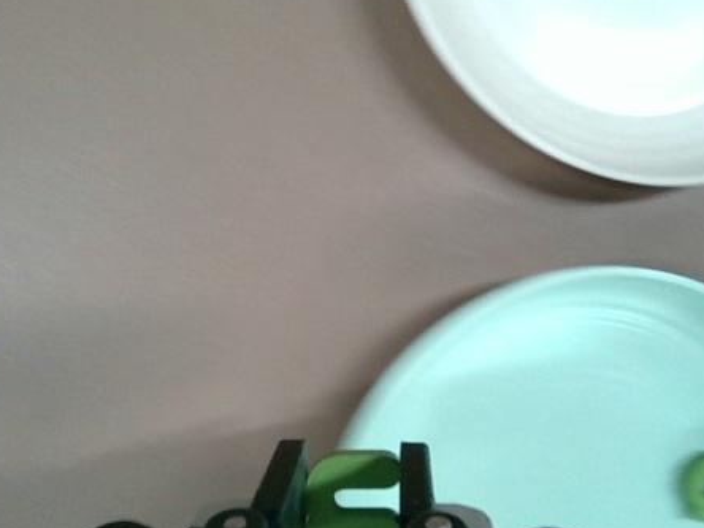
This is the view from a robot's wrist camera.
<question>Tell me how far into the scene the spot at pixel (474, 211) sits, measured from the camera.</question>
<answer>22.7cm</answer>
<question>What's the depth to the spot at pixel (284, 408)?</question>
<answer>22.4cm</answer>
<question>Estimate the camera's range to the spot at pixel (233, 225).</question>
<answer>22.1cm</answer>
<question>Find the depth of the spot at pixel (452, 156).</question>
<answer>22.6cm</answer>
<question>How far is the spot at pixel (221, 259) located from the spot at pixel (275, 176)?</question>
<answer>3.5cm</answer>
